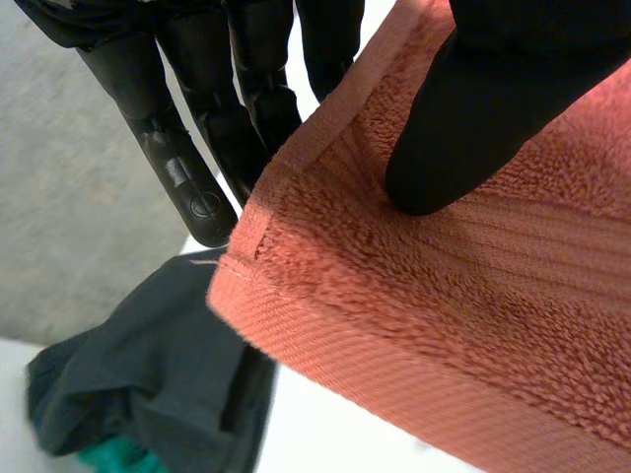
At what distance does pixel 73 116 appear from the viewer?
56.5 cm

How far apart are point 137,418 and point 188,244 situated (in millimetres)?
375

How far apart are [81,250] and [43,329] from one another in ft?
0.46

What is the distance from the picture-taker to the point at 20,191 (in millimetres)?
555

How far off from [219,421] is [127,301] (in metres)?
0.13

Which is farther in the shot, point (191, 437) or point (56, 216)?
point (56, 216)

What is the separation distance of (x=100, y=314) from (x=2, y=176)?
25.2 cm

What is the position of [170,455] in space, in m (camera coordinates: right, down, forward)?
(-0.116, 0.171, 0.304)

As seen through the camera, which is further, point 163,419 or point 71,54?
point 71,54

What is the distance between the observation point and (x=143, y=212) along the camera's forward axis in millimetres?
641

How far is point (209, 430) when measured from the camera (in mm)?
286

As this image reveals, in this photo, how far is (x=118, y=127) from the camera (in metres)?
0.60

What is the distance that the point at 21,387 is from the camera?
490 mm

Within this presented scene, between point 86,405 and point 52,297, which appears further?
point 52,297

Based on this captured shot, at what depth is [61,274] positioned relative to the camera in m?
0.60

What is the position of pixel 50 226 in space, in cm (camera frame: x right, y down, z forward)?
(-40.3, -2.1, 58.2)

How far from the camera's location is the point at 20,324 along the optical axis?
59.2 centimetres
